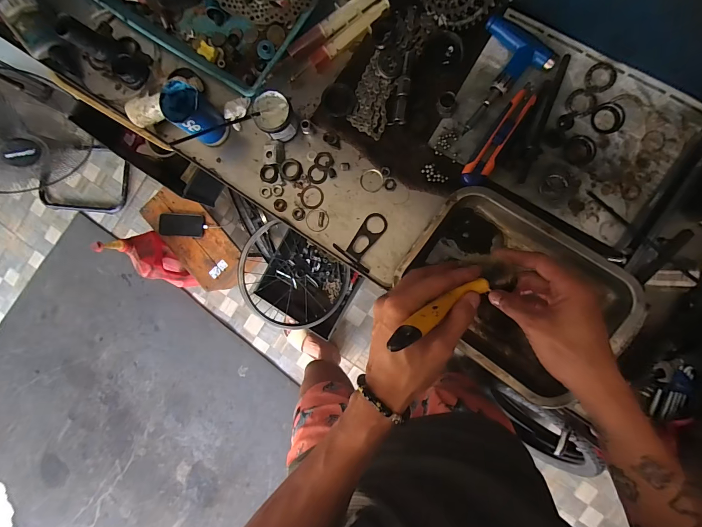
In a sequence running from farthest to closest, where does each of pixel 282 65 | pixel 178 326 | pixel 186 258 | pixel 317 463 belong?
1. pixel 178 326
2. pixel 186 258
3. pixel 282 65
4. pixel 317 463

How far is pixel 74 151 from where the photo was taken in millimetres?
1490

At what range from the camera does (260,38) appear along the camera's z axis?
1.642ft

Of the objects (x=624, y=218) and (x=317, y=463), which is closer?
(x=317, y=463)

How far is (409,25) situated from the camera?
471 mm

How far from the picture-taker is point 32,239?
5.213 ft

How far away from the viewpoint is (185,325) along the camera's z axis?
58.11 inches

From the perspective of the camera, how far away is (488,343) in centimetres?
45.1

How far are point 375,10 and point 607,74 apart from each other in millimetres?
324

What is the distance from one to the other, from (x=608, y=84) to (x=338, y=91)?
36.4cm

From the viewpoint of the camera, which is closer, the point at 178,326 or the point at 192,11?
the point at 192,11

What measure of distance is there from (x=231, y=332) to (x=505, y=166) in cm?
130.7

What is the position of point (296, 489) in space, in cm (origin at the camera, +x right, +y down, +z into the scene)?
(-4.7, 19.8, 29.5)

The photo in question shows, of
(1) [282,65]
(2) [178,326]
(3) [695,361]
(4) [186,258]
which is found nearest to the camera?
(3) [695,361]

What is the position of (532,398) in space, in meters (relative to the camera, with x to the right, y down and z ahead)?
(0.217, 0.162, 0.402)

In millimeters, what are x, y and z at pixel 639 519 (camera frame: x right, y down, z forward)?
(242, 214, 282)

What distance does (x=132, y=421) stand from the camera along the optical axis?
4.966ft

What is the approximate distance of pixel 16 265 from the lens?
158.6cm

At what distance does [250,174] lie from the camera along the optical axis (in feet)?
1.67

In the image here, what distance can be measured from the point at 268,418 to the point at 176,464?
1.443 feet

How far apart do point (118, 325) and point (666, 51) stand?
189.1cm

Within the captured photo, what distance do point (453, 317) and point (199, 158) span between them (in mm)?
445

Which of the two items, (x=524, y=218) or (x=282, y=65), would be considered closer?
(x=524, y=218)
